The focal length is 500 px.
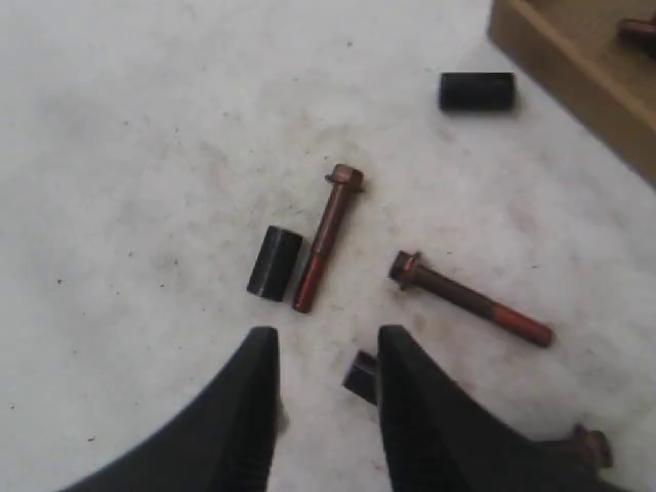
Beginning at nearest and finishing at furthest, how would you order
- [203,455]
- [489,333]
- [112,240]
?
[203,455] → [489,333] → [112,240]

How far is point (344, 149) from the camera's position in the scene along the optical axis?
0.26 m

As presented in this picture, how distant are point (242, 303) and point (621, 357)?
174 millimetres

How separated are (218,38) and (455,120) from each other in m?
0.14

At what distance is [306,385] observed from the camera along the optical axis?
0.776 ft

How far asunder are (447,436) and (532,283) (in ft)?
0.58

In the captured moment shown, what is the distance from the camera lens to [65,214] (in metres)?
0.27

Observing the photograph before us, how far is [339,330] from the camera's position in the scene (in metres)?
0.24

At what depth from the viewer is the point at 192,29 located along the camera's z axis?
0.28 metres

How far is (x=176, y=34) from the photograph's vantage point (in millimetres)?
280

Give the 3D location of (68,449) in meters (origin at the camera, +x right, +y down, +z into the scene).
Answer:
(-0.126, 0.110, 0.245)

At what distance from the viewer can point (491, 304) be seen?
0.23m

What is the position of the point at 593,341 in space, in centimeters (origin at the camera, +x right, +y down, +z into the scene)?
(11.8, 5.3, 22.6)

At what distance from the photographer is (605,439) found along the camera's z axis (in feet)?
0.69

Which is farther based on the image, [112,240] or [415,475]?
[112,240]

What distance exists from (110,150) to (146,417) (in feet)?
0.46

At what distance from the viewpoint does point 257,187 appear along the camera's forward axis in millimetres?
258

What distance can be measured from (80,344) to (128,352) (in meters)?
0.03

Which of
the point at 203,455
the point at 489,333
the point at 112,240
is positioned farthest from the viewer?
the point at 112,240

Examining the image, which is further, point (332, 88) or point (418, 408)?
point (332, 88)

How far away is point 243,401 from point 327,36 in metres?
0.23

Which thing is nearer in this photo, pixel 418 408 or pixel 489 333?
pixel 418 408

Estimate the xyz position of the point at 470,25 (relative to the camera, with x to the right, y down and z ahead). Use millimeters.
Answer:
(73, -102, 260)
